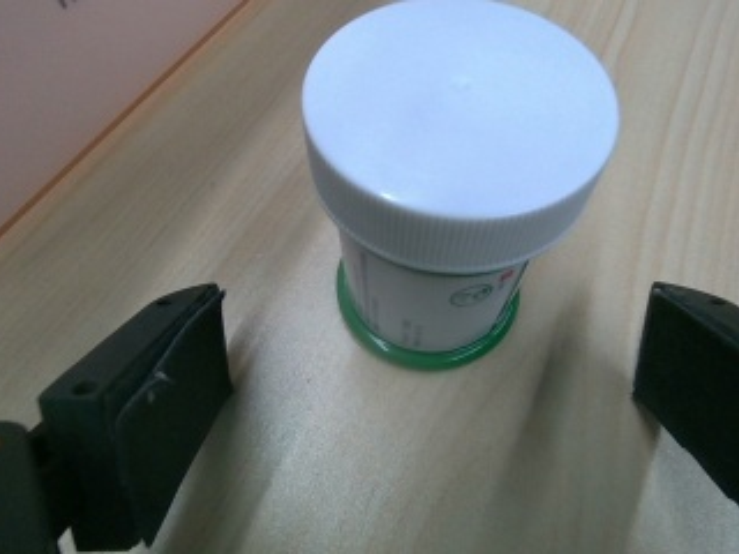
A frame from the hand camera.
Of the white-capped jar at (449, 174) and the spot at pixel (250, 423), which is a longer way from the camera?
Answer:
The spot at pixel (250, 423).
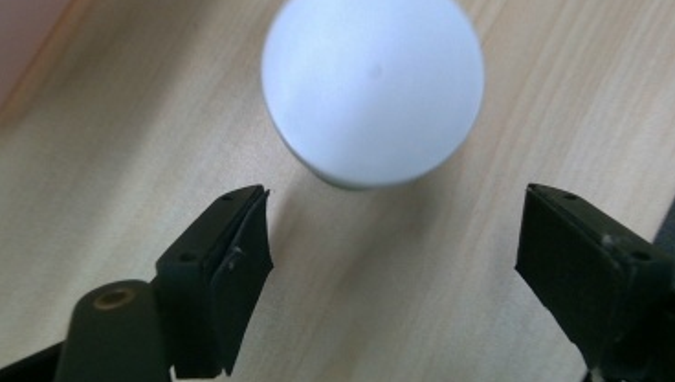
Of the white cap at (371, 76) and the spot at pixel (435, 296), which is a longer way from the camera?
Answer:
The spot at pixel (435, 296).
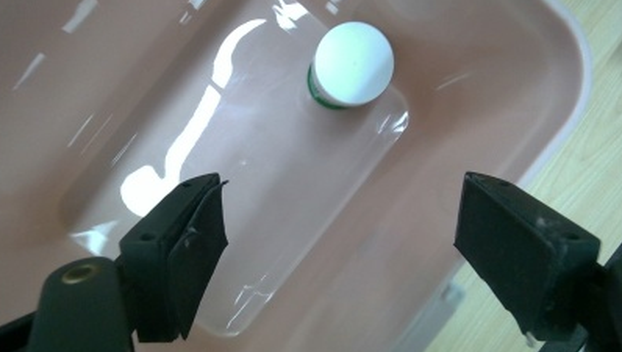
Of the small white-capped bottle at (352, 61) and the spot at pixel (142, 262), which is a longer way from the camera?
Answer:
The small white-capped bottle at (352, 61).
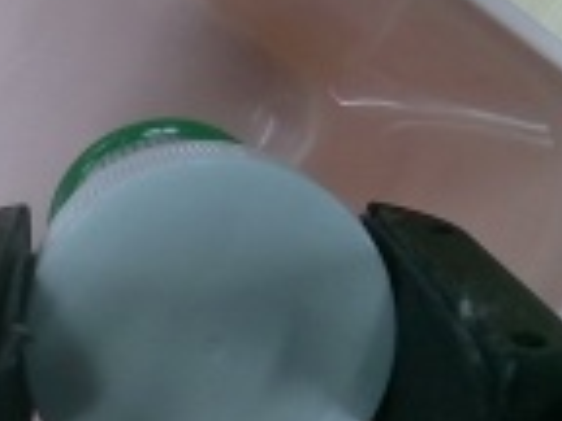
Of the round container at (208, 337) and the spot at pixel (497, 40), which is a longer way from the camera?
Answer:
The spot at pixel (497, 40).
